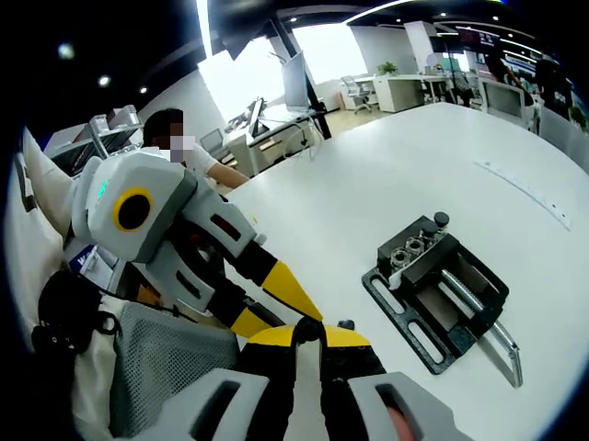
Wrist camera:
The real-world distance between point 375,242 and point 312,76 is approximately 4574 mm.
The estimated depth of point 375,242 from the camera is 265 mm.
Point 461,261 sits 164 mm from the camera.
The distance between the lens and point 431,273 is 164 mm.
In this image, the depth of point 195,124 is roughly 3023 mm.
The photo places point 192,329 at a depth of 203 mm.
